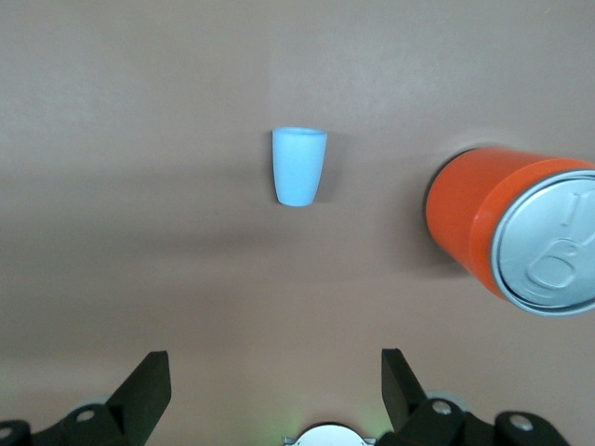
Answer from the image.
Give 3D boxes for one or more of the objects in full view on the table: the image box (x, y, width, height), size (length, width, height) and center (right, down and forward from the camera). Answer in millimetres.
- light blue cup: [272, 127, 55, 79]; [111, 74, 66]; [1, -83, 532] mm

